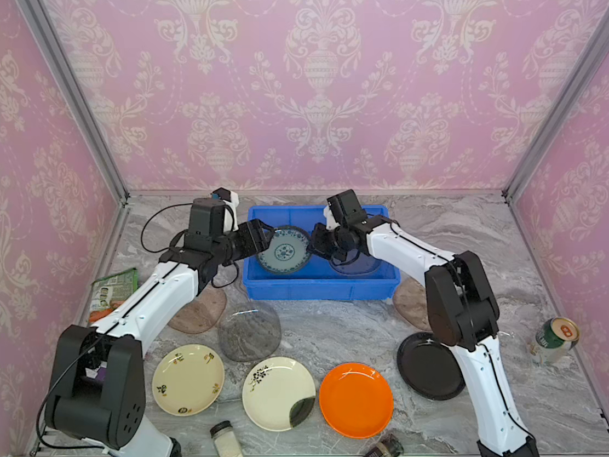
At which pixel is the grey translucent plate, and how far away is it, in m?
(250, 330), 0.956 m
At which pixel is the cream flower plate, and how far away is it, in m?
(191, 375), 0.869 m
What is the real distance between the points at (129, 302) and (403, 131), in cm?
84.4
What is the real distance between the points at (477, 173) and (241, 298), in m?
0.793
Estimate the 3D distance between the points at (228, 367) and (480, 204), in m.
0.856
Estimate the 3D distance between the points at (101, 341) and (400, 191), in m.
0.995
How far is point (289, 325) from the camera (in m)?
0.965
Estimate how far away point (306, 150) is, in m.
1.151
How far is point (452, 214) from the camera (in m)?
1.189
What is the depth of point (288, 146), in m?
1.142
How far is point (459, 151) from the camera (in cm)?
116.2
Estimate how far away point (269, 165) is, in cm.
119.7
